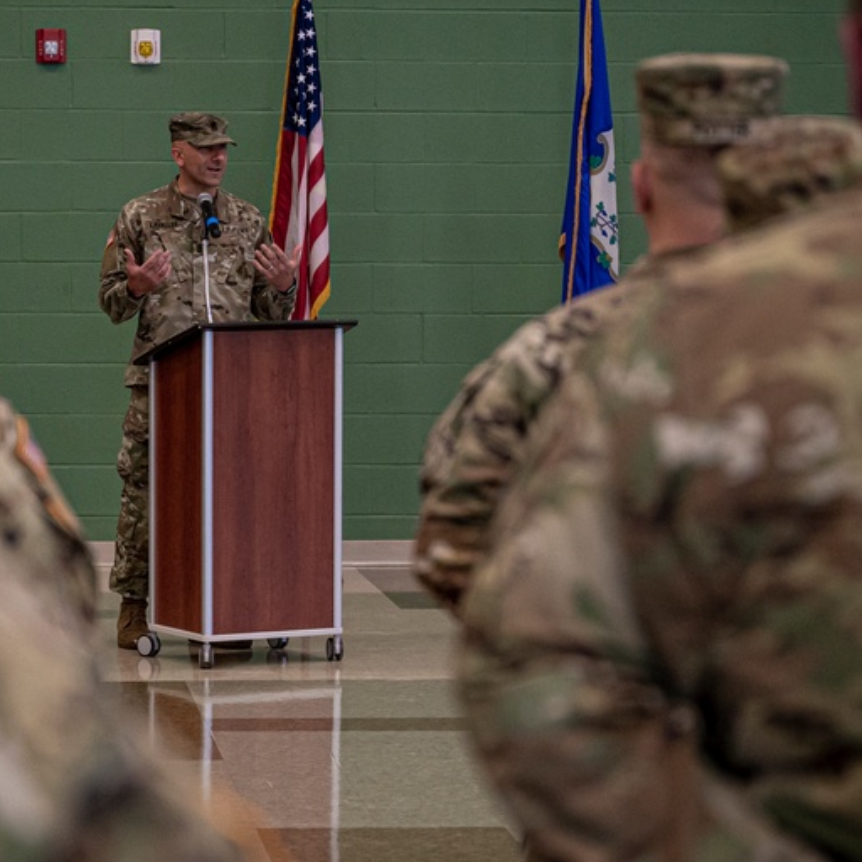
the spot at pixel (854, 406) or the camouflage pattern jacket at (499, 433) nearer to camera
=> spot at pixel (854, 406)
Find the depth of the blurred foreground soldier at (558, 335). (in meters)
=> 4.774
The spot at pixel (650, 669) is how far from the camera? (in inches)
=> 145.3
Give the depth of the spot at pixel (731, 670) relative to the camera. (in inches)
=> 144.0
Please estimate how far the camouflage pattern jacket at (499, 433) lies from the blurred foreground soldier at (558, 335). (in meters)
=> 0.190
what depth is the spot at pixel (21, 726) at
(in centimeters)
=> 320.1
